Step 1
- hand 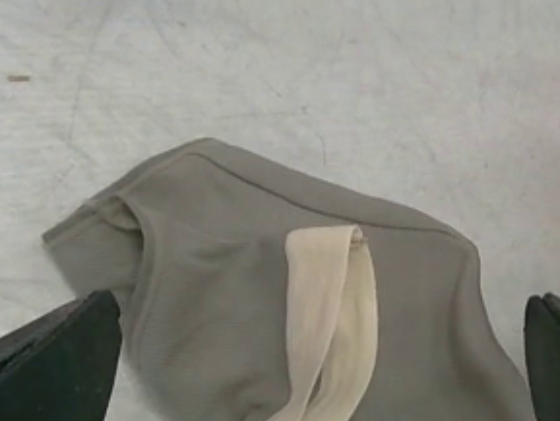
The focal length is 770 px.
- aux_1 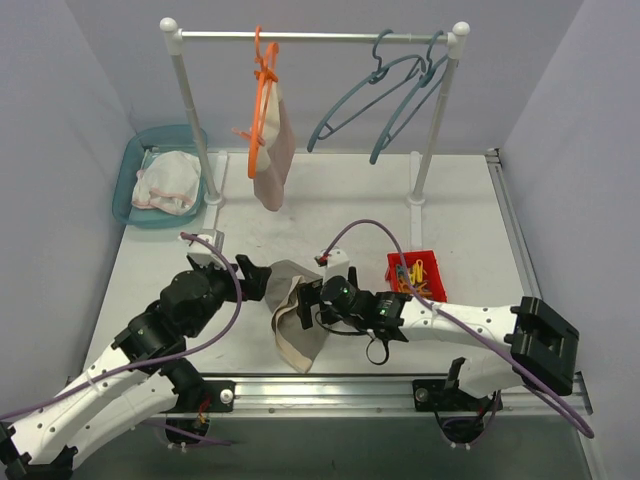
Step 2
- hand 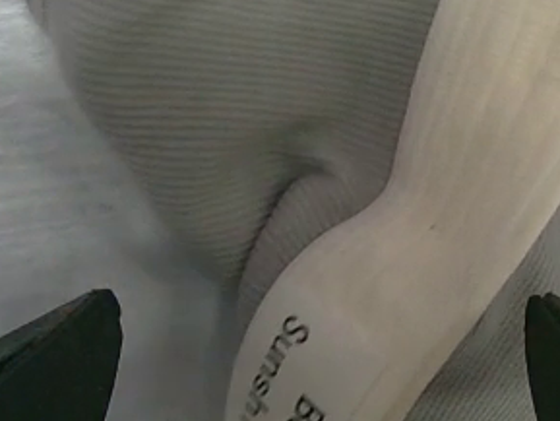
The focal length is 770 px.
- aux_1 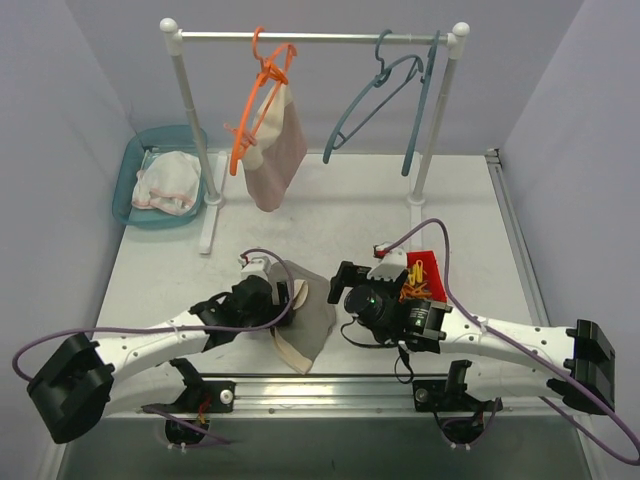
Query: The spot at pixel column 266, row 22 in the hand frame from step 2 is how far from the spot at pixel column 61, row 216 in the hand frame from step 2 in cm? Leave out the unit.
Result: 6
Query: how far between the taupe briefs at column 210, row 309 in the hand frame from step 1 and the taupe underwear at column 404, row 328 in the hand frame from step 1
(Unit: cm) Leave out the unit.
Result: 10
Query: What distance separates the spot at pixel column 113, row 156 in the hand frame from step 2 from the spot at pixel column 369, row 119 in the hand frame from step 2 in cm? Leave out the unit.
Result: 5
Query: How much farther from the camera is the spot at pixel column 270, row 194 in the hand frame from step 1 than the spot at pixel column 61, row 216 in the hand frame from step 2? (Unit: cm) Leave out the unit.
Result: 23
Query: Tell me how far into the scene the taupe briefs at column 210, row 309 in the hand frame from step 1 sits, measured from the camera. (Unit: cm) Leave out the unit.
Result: 35
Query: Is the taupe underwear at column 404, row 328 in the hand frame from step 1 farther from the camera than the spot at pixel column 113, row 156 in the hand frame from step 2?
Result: Yes.
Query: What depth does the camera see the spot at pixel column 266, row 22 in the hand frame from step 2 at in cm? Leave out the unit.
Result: 14
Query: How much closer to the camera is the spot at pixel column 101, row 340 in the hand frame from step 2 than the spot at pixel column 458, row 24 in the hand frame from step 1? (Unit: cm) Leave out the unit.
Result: 34
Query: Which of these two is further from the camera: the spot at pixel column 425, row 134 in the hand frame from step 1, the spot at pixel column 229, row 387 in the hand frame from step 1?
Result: spot at pixel column 425, row 134 in the hand frame from step 1
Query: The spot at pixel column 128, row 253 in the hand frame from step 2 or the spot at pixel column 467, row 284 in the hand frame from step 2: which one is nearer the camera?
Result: spot at pixel column 467, row 284 in the hand frame from step 2
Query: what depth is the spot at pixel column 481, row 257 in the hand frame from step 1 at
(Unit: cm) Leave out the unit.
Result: 42
